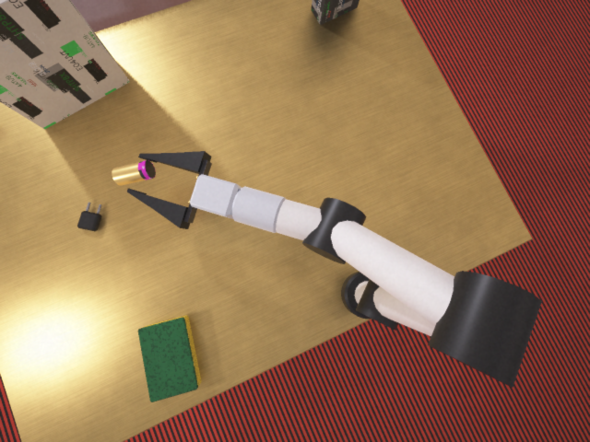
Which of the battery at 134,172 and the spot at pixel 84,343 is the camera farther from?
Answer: spot at pixel 84,343
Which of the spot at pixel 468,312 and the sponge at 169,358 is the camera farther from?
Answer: sponge at 169,358
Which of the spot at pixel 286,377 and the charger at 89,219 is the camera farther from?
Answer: spot at pixel 286,377
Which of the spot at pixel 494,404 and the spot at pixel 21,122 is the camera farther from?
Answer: spot at pixel 494,404
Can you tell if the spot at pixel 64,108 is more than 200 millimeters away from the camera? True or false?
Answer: True
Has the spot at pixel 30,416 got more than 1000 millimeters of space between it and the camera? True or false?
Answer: False
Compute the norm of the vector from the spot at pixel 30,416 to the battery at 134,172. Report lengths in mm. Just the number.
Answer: 419
